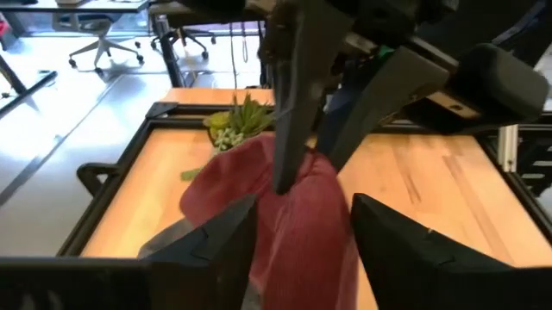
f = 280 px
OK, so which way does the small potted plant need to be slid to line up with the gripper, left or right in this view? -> right
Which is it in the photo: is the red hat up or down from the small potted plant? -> down
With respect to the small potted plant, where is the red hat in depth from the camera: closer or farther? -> closer
